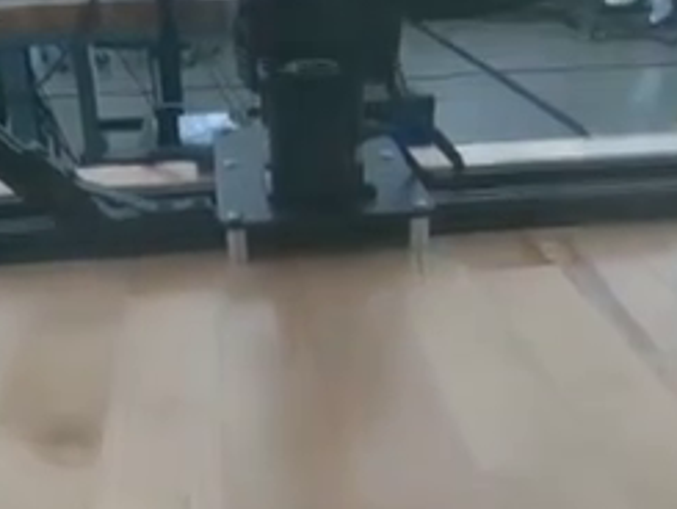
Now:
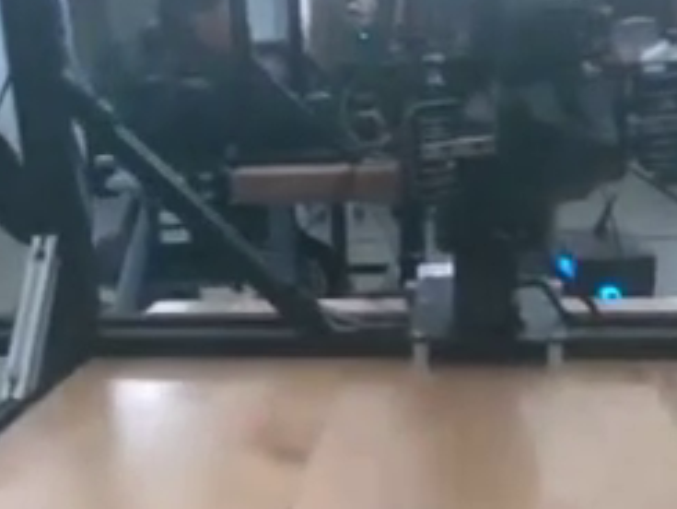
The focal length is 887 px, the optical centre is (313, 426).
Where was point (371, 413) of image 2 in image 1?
[182, 345]
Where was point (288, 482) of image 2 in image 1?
[73, 489]
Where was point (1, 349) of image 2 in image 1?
out of view
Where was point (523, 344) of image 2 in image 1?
[376, 220]
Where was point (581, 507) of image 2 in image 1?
[544, 486]
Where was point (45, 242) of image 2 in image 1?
out of view
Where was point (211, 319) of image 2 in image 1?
out of view
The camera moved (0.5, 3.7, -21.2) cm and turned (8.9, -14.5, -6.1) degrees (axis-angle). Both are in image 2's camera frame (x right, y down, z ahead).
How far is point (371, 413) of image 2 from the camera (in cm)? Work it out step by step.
Match in image 1: (182, 345)
Lens distortion: small
Corrected for the turn = (182, 345) rotated by (-8.9, 14.5, 6.1) degrees = (410, 482)
Parallax in y = 482 − 413 = 69 px
Pixels from centre = 482 − 426 = 56 px
Depth = (focal length × move down − pixels from centre × move ahead) ÷ parallax = (887 × 3.7 − 56 × (-21.2)) ÷ 69 = (3281.9 − (-1187.2)) ÷ 69 = 4469.1 ÷ 69 = 64.8 cm
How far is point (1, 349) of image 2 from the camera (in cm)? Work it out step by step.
Match in image 1: out of view, so can't triangulate
Depth by eye ≈ 79.3 cm
